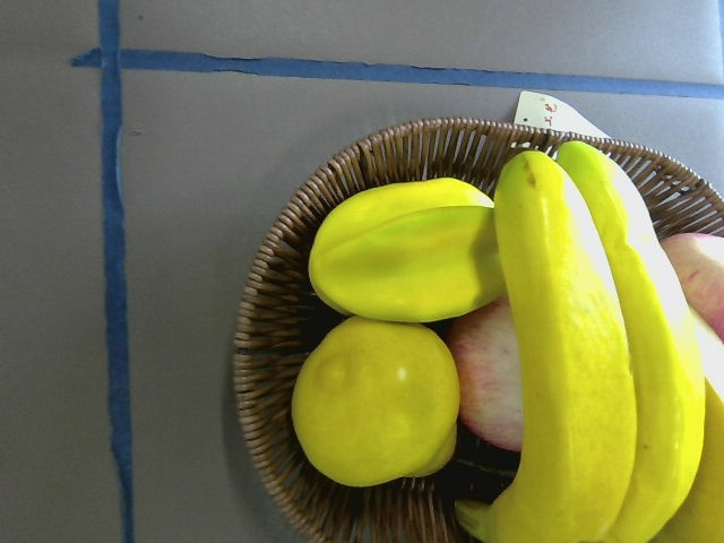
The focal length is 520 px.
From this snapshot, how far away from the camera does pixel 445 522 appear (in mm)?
263

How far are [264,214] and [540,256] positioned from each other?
0.14 meters

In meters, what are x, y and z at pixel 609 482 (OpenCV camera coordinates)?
(0.091, 0.079, 0.194)

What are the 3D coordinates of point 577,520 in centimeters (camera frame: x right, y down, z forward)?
(8.0, 9.4, 19.4)

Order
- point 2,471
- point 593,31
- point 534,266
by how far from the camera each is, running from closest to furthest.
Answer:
1. point 534,266
2. point 2,471
3. point 593,31

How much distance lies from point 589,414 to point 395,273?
0.09m

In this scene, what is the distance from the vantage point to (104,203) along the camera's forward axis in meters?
0.26

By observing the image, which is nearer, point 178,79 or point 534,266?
point 534,266

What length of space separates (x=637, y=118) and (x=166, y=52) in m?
0.29

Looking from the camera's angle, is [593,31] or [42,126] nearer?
[42,126]

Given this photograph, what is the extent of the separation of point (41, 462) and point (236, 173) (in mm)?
167

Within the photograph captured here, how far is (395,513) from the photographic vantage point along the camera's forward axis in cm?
26.1

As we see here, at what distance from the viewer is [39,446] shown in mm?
244

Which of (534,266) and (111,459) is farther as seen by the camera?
(111,459)

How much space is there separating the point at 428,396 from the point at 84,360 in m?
0.17

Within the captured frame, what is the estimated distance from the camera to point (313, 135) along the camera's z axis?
0.28 metres

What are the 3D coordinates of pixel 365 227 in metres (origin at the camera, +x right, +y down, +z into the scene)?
(0.001, -0.018, 0.230)

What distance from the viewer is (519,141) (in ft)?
0.89

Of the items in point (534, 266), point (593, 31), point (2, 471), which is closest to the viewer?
point (534, 266)

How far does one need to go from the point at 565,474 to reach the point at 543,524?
23 millimetres

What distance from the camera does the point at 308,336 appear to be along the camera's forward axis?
0.888 ft

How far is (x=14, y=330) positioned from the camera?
0.24 meters

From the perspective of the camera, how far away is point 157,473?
0.26 metres
